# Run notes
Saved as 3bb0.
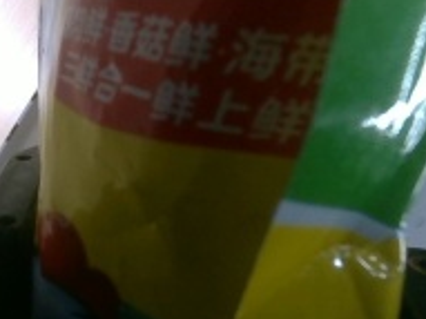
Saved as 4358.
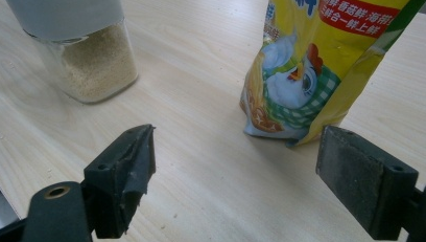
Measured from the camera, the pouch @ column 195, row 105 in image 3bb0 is 0.054 metres away.
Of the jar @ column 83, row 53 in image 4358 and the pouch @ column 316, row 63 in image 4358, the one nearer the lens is the pouch.
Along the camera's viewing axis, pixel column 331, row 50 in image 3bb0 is 0.052 metres out.
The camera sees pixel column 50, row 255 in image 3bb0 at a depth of 0.065 metres.
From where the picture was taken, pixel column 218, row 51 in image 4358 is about 0.292 metres away.
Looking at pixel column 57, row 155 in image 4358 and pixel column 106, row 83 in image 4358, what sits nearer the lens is pixel column 57, row 155 in image 4358.
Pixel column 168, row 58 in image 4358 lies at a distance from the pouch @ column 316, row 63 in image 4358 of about 0.207 metres.
